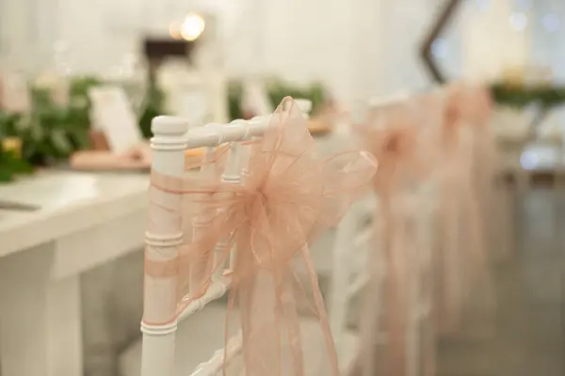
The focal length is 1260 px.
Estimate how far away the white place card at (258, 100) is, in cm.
346.0
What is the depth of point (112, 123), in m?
2.474
